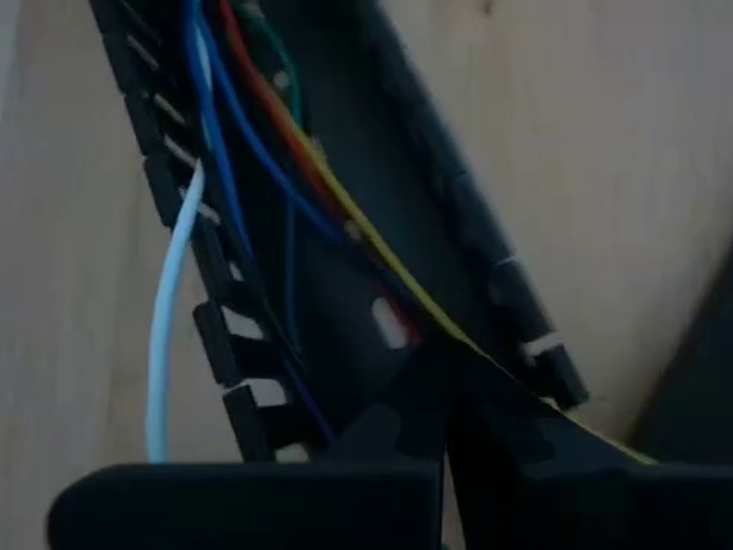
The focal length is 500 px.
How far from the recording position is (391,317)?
0.118 m

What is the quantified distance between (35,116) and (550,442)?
0.170 metres

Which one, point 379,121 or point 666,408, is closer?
point 666,408

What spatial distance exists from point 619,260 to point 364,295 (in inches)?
2.49

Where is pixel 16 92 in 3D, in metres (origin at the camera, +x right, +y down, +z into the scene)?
(-0.109, -0.057, 0.158)

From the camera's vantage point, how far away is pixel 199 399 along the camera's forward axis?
0.124 meters

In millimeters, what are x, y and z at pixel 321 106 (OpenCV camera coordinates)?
(-12, -46, 135)

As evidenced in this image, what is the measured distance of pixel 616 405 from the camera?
10.9 cm

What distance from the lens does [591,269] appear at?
0.384 ft

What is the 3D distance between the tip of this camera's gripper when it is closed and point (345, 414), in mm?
27

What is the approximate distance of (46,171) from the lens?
14.9cm

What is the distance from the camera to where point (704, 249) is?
4.49 inches

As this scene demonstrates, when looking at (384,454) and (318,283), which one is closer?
(384,454)

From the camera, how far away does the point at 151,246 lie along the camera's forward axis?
5.39 inches

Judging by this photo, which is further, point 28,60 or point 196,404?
point 28,60

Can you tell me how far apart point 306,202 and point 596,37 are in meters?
0.093

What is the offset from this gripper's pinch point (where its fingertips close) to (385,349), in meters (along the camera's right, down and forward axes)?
(-0.013, -0.001, 0.009)

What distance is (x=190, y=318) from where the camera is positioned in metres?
0.130

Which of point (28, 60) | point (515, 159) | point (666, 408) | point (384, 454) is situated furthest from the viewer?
point (28, 60)

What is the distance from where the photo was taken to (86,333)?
13.4 cm

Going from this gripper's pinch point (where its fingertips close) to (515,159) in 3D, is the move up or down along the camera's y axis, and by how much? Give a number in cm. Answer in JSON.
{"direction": "up", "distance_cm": 4.9}

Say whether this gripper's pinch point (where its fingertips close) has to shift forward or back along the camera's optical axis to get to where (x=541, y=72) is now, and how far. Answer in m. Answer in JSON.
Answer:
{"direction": "forward", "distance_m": 0.024}

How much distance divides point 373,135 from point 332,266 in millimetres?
38

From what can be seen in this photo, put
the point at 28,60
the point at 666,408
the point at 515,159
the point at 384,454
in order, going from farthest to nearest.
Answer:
the point at 28,60, the point at 515,159, the point at 666,408, the point at 384,454

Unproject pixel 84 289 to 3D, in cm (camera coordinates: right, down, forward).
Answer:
(-7.6, 0.4, 13.7)

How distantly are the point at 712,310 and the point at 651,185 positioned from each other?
1.34 inches
